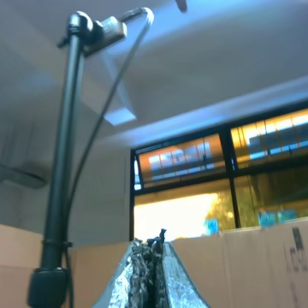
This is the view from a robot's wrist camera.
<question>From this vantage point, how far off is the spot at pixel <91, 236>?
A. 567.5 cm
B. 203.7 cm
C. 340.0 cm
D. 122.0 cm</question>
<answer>C</answer>
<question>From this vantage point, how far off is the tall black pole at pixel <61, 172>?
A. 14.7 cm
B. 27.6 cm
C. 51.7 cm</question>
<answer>B</answer>
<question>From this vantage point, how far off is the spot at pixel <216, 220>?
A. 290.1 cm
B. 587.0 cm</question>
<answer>A</answer>
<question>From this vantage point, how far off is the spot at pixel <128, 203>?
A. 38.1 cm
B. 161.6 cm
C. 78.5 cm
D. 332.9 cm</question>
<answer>D</answer>
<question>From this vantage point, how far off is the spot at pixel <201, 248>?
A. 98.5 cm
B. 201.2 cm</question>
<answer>A</answer>
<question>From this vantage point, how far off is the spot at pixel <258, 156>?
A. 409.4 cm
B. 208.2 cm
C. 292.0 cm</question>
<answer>C</answer>
